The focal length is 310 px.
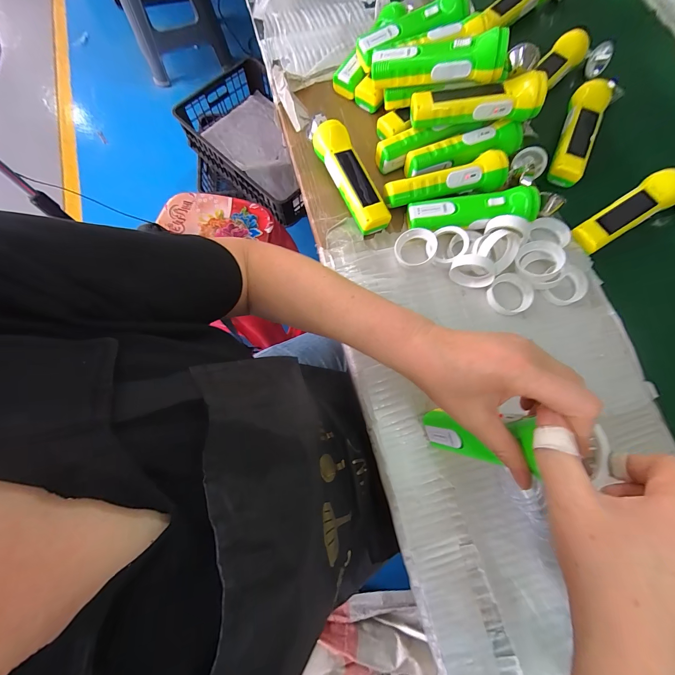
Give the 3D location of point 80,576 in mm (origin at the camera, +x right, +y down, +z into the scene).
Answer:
(-111, 103, 135)

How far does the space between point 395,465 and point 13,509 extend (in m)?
0.31

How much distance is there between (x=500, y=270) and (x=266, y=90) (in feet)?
4.00

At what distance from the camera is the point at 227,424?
181mm

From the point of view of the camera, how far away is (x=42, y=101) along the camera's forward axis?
118.3 cm

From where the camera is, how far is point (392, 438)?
362 mm

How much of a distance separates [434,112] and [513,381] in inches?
14.10

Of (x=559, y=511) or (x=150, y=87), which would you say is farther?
(x=150, y=87)

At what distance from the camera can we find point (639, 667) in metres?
0.14

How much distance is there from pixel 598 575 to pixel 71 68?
6.269ft

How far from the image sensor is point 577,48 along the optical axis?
43.1 cm

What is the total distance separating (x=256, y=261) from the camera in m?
0.30

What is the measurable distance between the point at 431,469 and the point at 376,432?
7.1cm

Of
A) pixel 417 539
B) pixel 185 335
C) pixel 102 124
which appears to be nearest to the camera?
pixel 185 335

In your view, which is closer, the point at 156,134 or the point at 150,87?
the point at 150,87

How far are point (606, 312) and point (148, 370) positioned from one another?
487 millimetres

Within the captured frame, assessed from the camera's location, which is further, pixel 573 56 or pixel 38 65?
pixel 38 65

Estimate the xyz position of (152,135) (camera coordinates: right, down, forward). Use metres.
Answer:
(-0.803, -0.874, 1.354)

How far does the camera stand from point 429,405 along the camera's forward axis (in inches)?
14.39

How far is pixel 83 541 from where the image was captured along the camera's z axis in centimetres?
14.0

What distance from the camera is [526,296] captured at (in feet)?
1.28

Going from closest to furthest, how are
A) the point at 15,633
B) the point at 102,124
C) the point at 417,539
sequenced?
the point at 15,633 < the point at 417,539 < the point at 102,124

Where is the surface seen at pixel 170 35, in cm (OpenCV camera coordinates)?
(-58.6, -106.0, 109.6)
